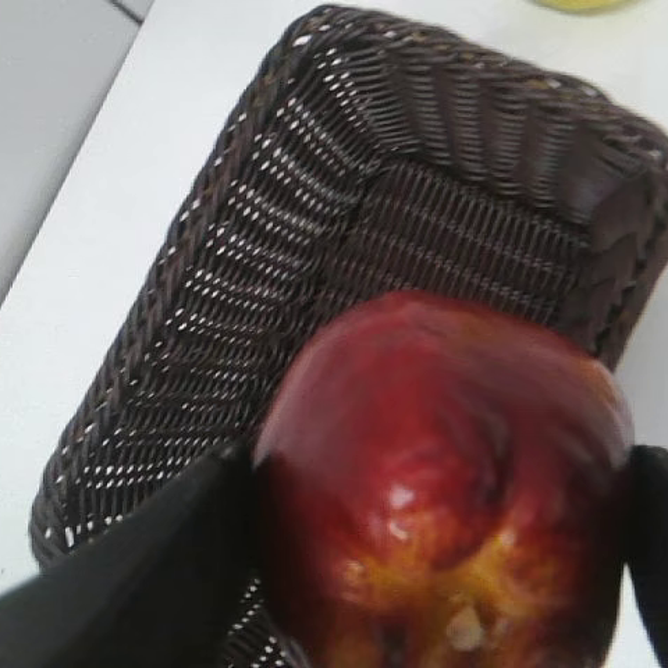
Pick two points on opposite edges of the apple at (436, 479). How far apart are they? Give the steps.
Physical size ≈ 5.7 cm
Endpoints: (262, 479), (624, 479)
Apparent size = 624 - 262 = 362 px
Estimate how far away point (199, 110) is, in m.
0.425
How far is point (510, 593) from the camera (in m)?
0.093
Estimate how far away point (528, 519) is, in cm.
9.3
